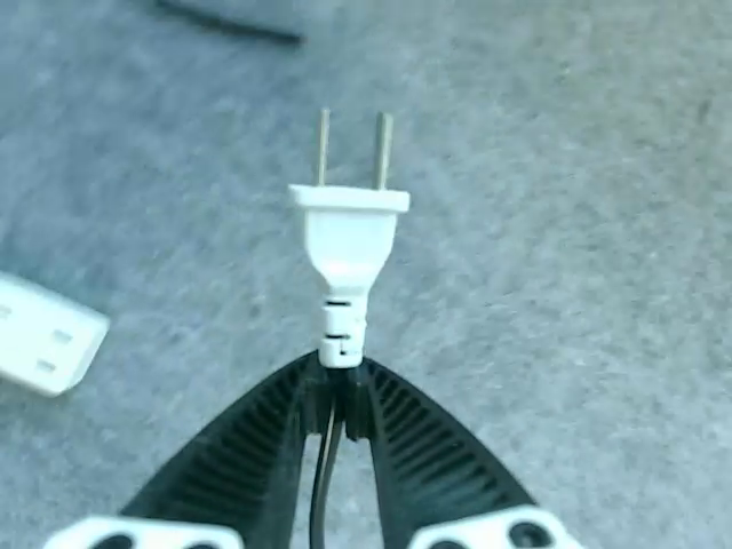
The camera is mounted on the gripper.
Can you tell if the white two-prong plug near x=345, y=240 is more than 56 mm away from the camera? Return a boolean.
True

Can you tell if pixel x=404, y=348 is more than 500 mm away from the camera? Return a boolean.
False

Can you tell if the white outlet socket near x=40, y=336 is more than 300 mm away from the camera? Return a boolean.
False

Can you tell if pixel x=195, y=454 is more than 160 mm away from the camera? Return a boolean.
False

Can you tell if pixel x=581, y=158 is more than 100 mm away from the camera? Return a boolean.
True

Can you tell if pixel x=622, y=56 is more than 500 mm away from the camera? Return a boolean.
False

